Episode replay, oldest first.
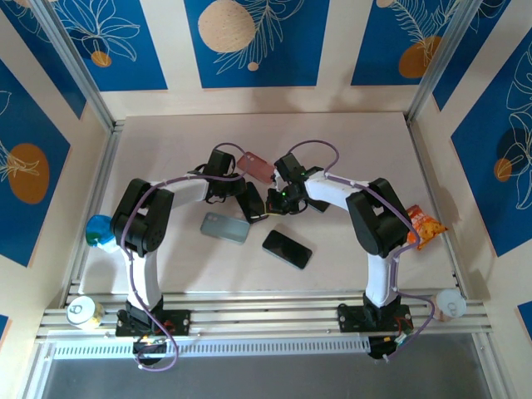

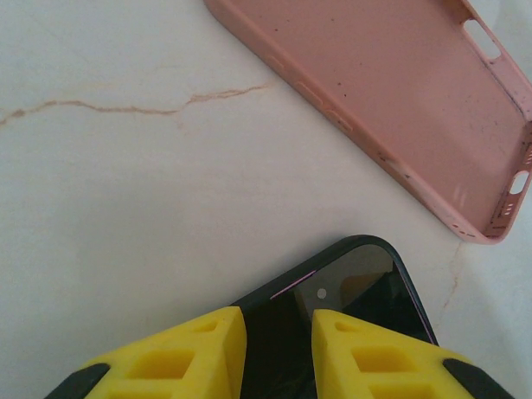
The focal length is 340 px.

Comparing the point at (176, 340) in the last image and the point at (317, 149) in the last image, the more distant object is the point at (317, 149) in the last image.
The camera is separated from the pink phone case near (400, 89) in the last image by 5.0 inches.
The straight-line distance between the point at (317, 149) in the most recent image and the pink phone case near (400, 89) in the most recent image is 1.7 inches.
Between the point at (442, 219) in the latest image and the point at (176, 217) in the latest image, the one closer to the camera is the point at (176, 217) in the latest image.
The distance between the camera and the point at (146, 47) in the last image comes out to 3.8 inches.
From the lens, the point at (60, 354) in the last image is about 3.4 inches away.
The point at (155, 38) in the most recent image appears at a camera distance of 3.9 inches.
